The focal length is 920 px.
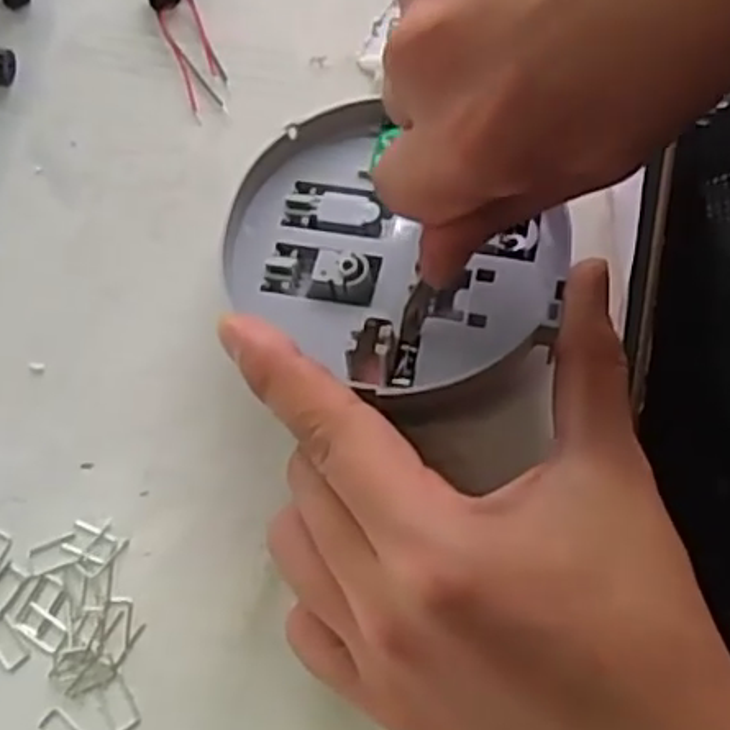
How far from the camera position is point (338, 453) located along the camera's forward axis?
233 millimetres

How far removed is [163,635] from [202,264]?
0.117 m

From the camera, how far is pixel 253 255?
28.7cm

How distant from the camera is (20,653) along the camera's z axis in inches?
11.22

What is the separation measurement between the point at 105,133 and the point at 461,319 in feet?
0.480

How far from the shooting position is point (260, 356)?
248 millimetres

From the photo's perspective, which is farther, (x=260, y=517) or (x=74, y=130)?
(x=74, y=130)

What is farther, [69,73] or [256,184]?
[69,73]

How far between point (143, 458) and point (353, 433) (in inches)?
3.61

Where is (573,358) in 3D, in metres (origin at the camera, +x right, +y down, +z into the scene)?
(0.058, -0.002, 0.251)

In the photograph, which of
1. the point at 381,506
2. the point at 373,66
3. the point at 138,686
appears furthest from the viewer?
the point at 373,66

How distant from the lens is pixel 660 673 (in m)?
0.219

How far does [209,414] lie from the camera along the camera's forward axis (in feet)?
0.978

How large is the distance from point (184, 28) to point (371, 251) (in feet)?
0.383

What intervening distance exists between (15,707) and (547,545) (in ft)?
0.551

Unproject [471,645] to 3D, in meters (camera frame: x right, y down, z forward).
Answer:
(0.025, 0.065, 0.218)

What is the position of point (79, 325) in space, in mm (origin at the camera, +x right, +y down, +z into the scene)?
(-93, -14, 306)

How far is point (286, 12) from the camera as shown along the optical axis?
0.329 metres

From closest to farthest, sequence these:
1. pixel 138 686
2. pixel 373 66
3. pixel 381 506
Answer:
1. pixel 381 506
2. pixel 138 686
3. pixel 373 66

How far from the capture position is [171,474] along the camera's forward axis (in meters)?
0.295

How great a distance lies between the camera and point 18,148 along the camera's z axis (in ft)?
1.056
